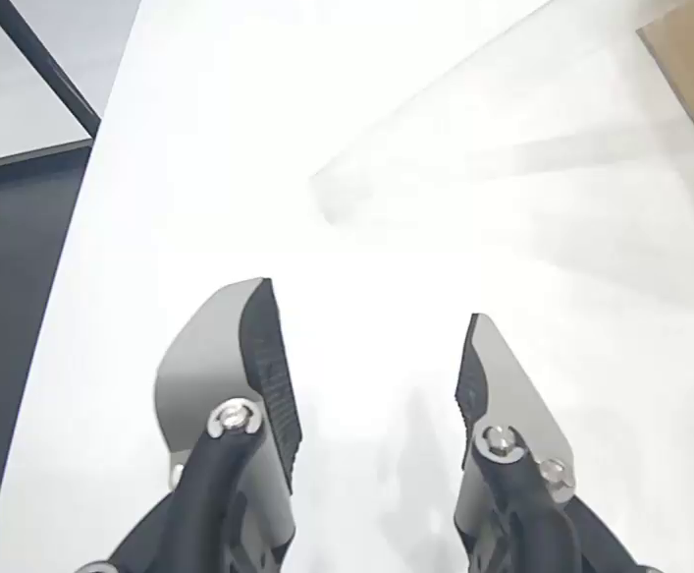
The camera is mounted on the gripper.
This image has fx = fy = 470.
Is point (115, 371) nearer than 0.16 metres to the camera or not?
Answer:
no
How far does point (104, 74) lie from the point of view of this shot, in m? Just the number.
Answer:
1.375
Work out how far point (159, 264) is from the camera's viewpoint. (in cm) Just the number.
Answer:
29.1
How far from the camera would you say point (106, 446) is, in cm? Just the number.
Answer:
24.0
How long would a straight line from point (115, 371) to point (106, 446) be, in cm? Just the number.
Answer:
4.2
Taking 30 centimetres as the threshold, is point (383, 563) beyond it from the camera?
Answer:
no
